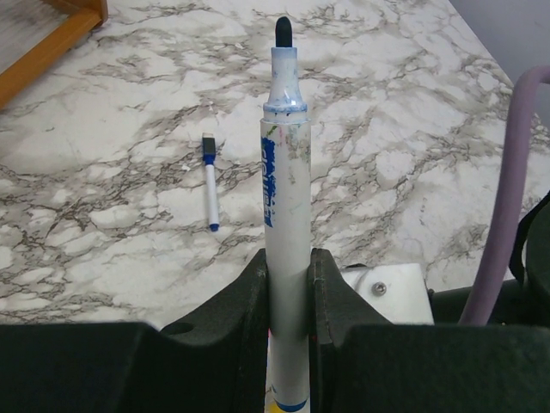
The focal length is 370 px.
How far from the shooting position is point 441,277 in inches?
16.55

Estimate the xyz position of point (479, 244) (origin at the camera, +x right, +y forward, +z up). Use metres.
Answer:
(0.265, 0.459, -0.050)

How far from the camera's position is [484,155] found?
1.786 feet

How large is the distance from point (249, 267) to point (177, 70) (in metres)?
0.388

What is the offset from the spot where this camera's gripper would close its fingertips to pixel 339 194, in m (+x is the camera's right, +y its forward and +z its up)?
(0.068, 0.283, 0.034)

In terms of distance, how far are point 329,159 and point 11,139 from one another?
0.317 metres

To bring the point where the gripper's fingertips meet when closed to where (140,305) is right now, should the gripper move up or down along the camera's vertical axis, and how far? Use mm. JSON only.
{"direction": "down", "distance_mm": 63}

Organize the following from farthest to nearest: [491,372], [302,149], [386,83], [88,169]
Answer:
[386,83] > [88,169] > [302,149] > [491,372]

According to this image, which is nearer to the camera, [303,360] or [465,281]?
[303,360]

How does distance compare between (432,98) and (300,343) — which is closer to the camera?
(300,343)

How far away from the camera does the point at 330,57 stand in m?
0.541

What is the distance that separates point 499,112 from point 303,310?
64.5cm

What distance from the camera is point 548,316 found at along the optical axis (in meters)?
0.126

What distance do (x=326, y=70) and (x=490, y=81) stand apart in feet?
1.127

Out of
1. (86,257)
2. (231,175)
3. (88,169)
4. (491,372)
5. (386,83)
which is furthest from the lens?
(386,83)

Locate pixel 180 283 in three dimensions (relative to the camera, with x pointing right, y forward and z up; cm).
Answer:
(-8.3, 33.9, -6.8)

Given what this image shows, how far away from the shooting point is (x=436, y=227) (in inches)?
17.79

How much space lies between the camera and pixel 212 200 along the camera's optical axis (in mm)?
375

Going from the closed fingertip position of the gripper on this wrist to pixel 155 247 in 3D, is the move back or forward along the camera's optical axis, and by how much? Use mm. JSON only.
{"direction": "forward", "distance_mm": 199}

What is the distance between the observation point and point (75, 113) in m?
0.387

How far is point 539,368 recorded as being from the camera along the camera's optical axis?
1.17 inches

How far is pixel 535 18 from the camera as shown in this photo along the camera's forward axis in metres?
0.643

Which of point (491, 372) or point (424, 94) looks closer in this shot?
point (491, 372)

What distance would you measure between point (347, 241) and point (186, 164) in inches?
7.48

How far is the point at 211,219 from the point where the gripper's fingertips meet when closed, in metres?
0.228

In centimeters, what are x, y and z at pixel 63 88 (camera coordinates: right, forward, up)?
(-21.2, 39.6, 11.9)

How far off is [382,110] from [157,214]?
0.341m
